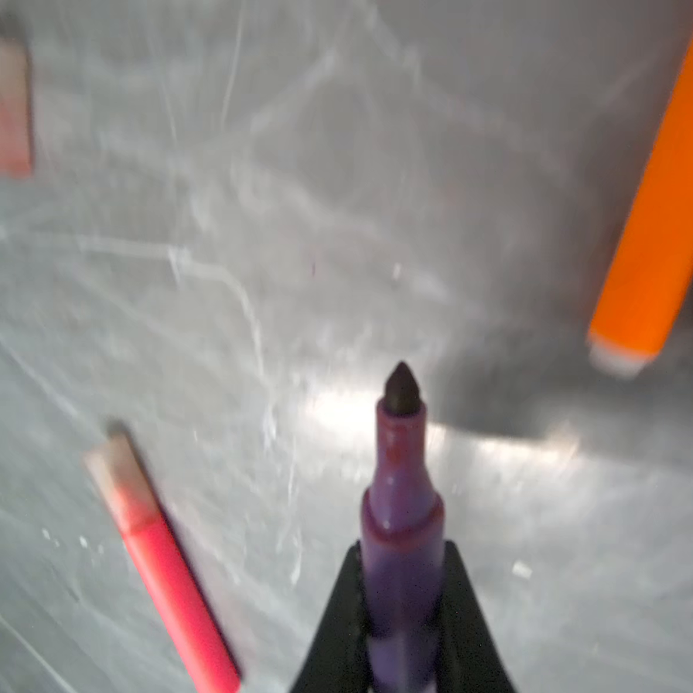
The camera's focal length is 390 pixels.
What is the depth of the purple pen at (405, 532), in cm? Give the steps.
True span ≈ 1.3 cm
Edges: (361, 532), (443, 532)
Span in pixels = 443 − 361 = 82 px
Depth = focal length × true span ÷ span in pixels = 390 × 1.3 ÷ 82 = 6.2 cm
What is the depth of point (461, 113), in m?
0.095
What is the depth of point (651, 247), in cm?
8.1
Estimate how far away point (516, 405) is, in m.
0.113
